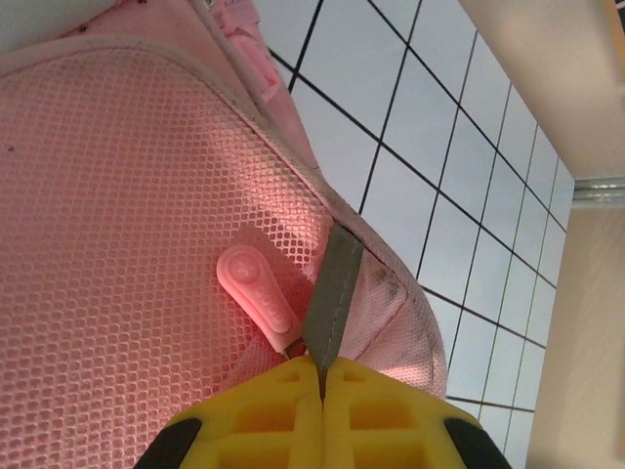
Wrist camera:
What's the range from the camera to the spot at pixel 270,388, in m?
0.074 metres
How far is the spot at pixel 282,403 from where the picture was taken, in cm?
7.1 centimetres
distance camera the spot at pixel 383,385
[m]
0.076 metres
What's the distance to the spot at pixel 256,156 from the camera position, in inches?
5.3 inches
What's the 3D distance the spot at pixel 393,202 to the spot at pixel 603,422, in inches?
21.3 inches
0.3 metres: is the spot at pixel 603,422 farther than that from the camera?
Yes
